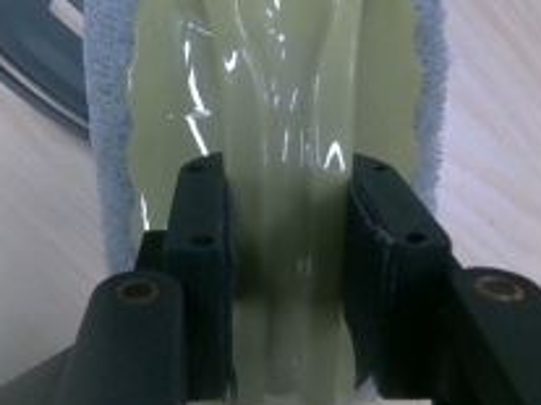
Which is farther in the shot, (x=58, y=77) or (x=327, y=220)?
(x=58, y=77)

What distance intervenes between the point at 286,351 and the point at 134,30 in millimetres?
68

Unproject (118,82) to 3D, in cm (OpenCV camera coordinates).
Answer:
(-3.3, -2.6, 12.0)

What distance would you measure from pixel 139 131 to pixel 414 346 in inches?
2.74

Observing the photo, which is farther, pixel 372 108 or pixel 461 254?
pixel 461 254

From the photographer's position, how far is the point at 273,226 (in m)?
0.09

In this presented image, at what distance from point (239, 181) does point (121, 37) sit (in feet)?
0.15

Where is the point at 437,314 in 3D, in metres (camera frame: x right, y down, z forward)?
(0.023, 0.015, 0.081)

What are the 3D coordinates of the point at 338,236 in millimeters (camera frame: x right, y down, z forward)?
(11, 6, 97)

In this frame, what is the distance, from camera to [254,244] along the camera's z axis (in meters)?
0.10

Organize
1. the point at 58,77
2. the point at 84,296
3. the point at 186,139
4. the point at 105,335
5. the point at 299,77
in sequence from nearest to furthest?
the point at 105,335
the point at 299,77
the point at 186,139
the point at 58,77
the point at 84,296

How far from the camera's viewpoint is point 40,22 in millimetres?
225

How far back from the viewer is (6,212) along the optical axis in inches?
9.39

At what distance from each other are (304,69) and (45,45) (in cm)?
17.2

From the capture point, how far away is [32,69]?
0.23 meters

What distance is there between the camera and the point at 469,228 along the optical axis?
0.26m

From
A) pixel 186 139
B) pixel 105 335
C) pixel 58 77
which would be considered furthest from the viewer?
pixel 58 77

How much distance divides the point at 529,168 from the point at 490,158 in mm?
19

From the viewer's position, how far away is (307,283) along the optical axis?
3.83 inches

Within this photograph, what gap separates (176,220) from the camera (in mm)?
81

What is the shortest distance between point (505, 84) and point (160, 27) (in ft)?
0.62

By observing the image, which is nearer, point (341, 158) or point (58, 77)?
point (341, 158)

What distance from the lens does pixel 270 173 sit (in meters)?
0.09
